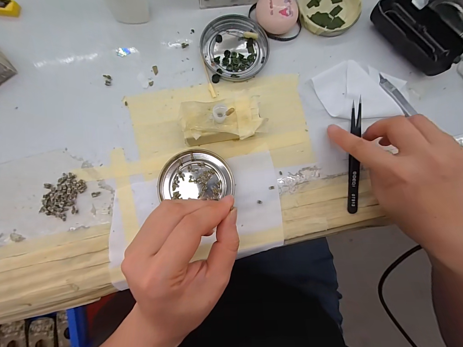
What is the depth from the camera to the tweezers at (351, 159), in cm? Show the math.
Edge pixels: (359, 99), (354, 213)
True size across the view ≈ 13.2 cm
Size in pixels = √((359 − 354)² + (213 − 99)²) = 114 px
Focal length ≈ 210 px
Distance from the camera = focal length × true size ÷ size in pixels = 210 × 13.2 ÷ 114 = 24.3 cm
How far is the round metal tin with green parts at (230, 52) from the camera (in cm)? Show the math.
Edge pixels: (199, 48), (269, 48)
True size across the view ≈ 8.3 cm
Size in pixels = 269 − 199 = 70 px
Distance from the camera = focal length × true size ÷ size in pixels = 210 × 8.3 ÷ 70 = 24.9 cm
